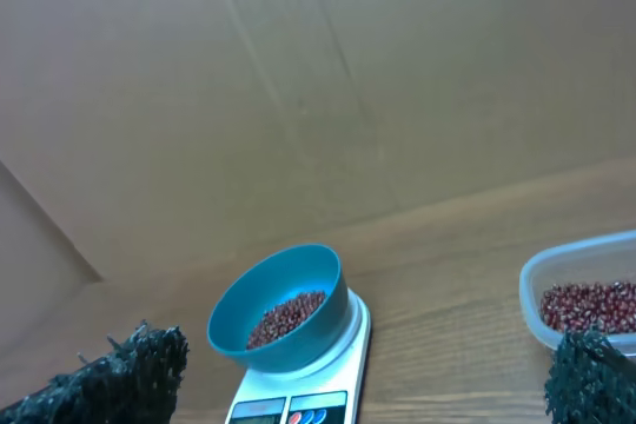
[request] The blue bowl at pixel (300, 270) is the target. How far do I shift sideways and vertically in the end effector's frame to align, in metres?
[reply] 0.097m left / 0.213m down
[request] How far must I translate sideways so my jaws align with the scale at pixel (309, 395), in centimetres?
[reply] 6.8cm left
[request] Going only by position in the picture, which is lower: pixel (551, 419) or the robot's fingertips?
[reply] pixel (551, 419)
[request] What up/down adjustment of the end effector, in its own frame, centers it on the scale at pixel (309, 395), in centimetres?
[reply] 27.2cm down
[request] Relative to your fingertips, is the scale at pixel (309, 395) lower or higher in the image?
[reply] lower
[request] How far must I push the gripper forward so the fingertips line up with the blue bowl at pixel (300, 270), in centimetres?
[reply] about 35.9cm
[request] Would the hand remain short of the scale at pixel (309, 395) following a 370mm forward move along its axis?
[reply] no
